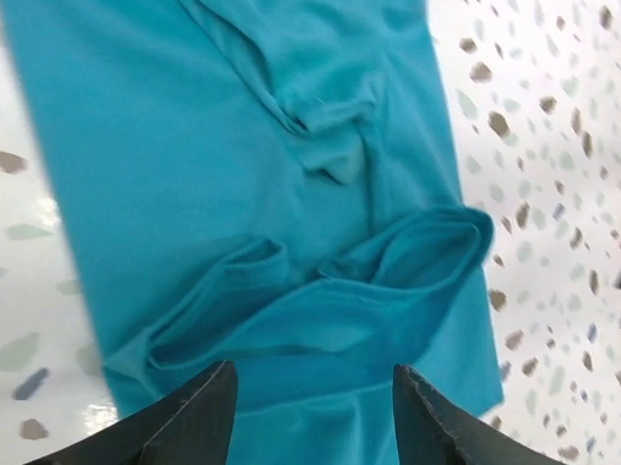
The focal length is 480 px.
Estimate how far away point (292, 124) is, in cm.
23.6
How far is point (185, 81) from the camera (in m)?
0.220
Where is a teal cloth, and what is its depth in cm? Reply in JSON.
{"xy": [249, 152], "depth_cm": 24.3}
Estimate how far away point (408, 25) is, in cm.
27.8
